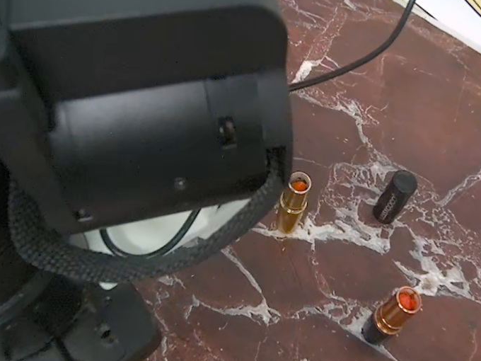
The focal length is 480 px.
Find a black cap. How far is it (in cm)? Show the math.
Pixel: (392, 199)
Edges: (381, 223), (409, 171)
Size in pixels = sqrt((409 - 381)^2 + (223 - 171)^2) = 59 px
Physical size ≈ 4.8 cm
Depth = focal length * physical size / size in pixels = 480 * 4.8 / 59 = 39.1 cm
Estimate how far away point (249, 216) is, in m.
0.125
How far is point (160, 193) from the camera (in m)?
0.110
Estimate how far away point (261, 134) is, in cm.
10.8
